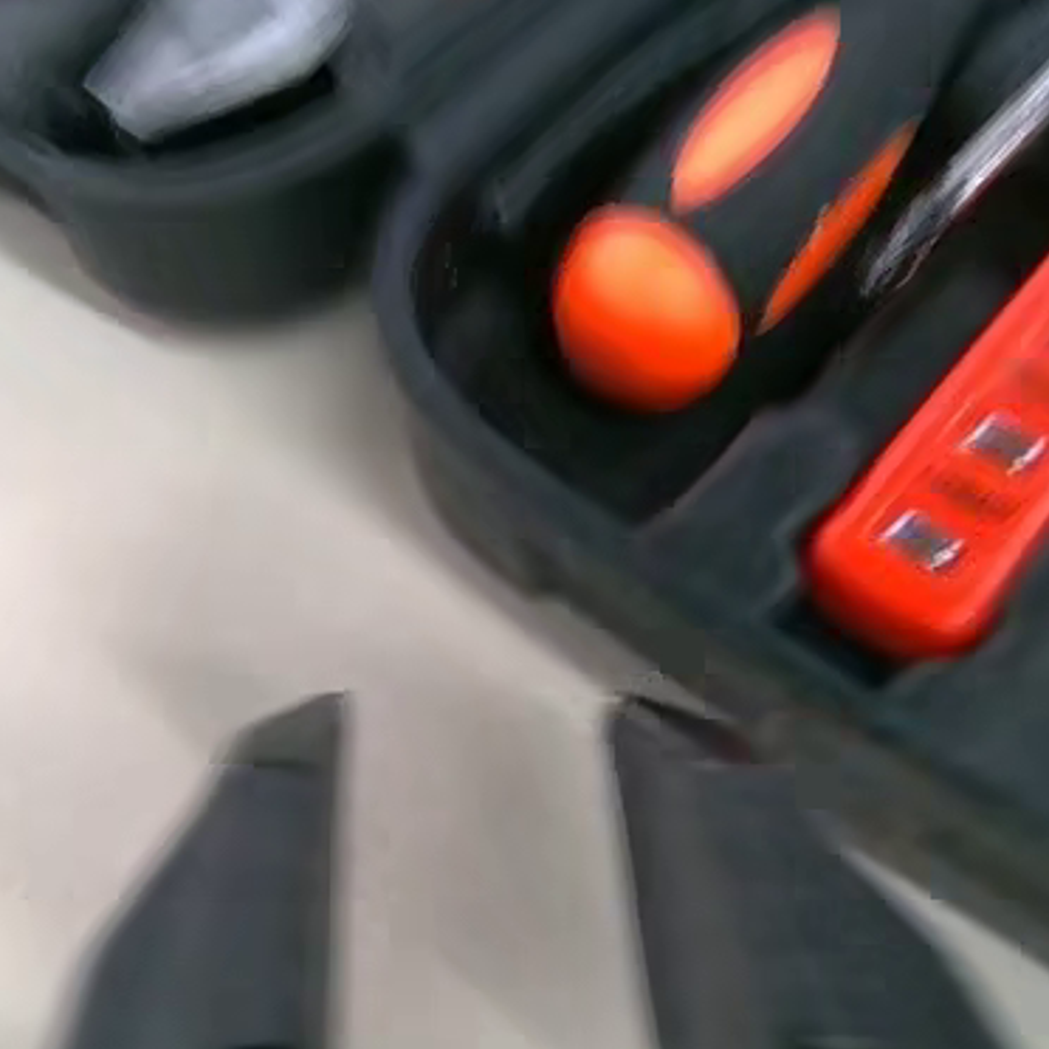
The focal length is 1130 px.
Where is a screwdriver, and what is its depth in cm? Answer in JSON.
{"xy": [743, 207], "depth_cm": 12.0}
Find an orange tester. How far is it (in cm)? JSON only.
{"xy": [917, 562], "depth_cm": 10.4}
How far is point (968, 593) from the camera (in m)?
0.102
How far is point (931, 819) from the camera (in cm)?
10.0
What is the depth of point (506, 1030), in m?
0.100
